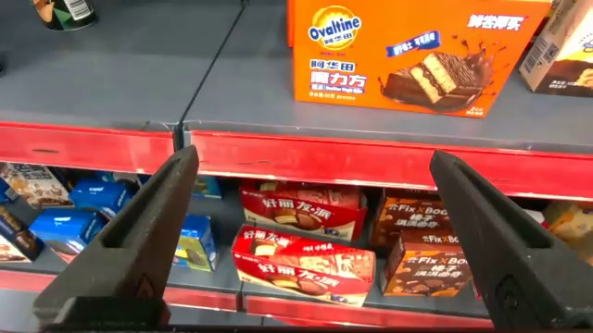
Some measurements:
Prompt: What distance separates the orange box from the camera? Roughly is fine.
Response: about 234 mm

Prompt: Quick question, how long is the red boxes? Roughly is fine.
Response: about 227 mm

Prompt: How far away from the viewer does the red boxes sit? Roughly is fine.
Response: about 487 mm

